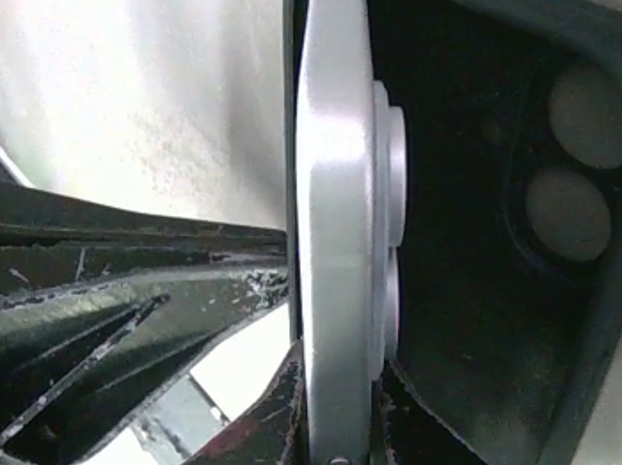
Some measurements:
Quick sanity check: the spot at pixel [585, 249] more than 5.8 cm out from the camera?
yep
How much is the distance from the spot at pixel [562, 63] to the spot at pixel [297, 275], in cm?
8.6 cm
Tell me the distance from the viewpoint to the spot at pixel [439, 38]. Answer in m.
0.111 m
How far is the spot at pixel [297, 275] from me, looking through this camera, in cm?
16.6 cm
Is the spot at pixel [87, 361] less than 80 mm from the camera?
nope
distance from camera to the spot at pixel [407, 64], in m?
0.120 m
